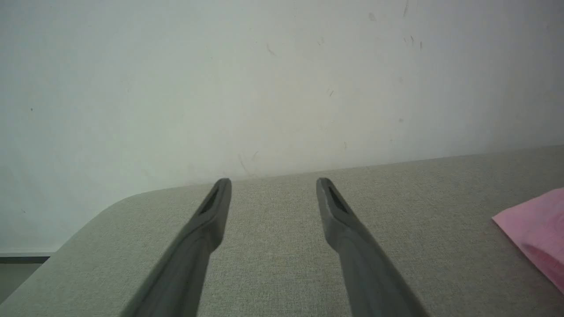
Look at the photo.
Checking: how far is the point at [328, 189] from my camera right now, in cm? 9.3
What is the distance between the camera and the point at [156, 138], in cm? 52.3
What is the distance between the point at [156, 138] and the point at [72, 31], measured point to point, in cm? 26.8
